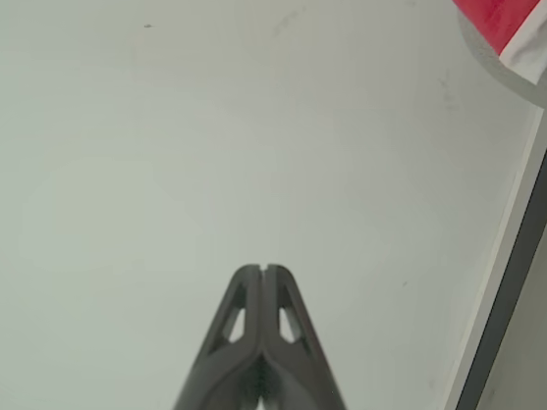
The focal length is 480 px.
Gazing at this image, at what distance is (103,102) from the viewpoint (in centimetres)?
61.8

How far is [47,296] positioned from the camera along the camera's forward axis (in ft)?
2.32

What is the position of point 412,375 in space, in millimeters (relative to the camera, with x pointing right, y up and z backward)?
(241, -297, -811)

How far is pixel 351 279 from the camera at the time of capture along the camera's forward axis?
0.73 m

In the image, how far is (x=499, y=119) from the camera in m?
0.67

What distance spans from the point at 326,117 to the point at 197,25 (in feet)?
0.64

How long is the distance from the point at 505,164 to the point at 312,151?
0.915 feet

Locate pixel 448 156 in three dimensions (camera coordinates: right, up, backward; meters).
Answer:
(0.243, 0.067, -0.679)

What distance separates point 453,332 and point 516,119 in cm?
35.2

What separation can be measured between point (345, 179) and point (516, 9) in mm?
440

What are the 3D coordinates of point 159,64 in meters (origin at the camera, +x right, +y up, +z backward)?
(-0.142, 0.173, -0.609)

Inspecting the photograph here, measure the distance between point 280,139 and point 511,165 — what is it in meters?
0.33

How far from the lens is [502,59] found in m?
0.27

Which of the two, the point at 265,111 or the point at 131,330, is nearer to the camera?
the point at 265,111

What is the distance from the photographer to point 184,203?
67.3 cm

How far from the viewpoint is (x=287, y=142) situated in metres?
0.65

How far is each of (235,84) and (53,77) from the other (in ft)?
0.74

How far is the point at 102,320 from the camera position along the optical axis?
72.9cm

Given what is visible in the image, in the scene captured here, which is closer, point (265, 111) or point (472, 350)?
point (265, 111)

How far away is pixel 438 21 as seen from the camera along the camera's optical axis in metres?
0.62

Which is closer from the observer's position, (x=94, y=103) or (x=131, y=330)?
(x=94, y=103)
